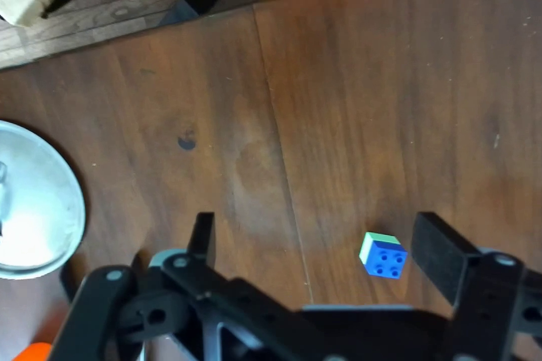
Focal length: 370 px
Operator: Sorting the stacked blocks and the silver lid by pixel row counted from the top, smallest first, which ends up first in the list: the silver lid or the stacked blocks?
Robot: the silver lid
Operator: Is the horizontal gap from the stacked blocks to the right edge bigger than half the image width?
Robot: no
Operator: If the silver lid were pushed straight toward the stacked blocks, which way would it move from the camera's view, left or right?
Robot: right
